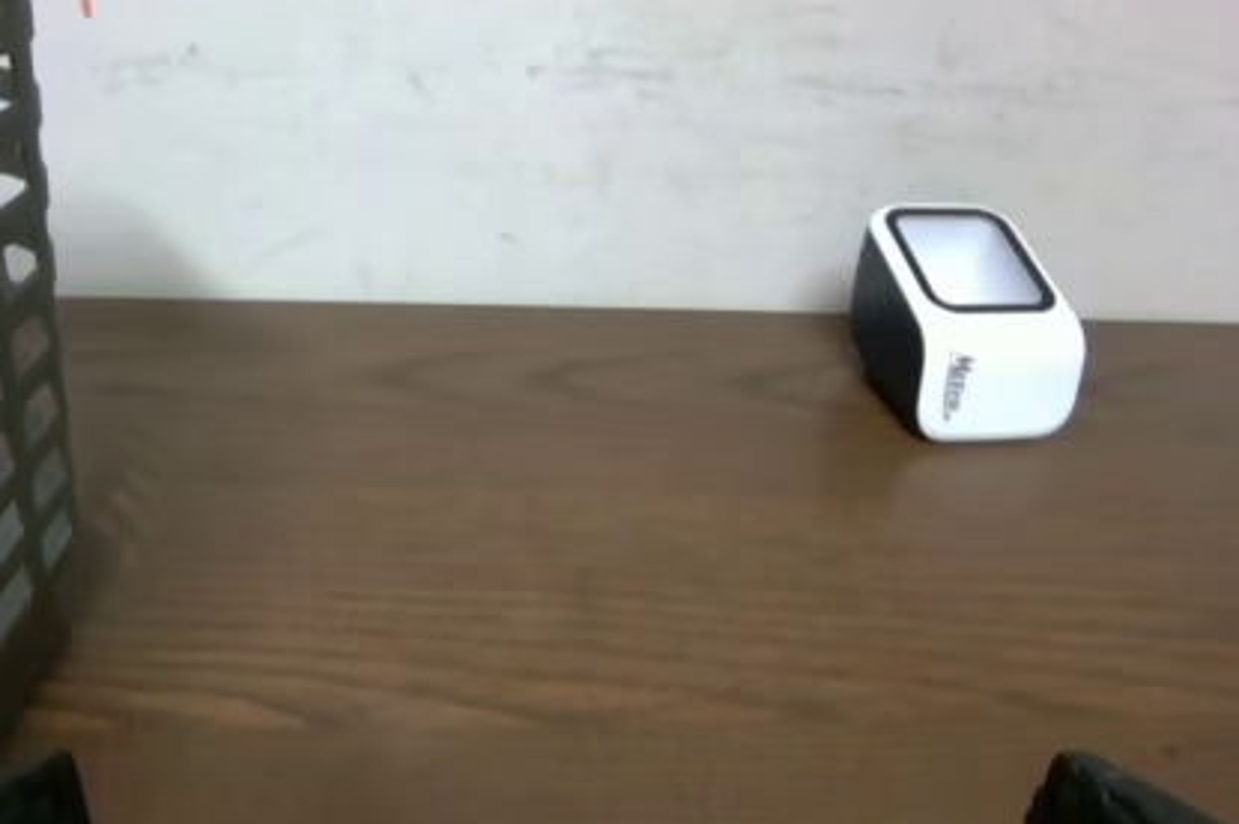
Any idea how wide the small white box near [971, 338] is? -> Probably around 11.4 cm.
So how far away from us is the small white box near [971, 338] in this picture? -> Roughly 46.1 cm from the viewpoint.
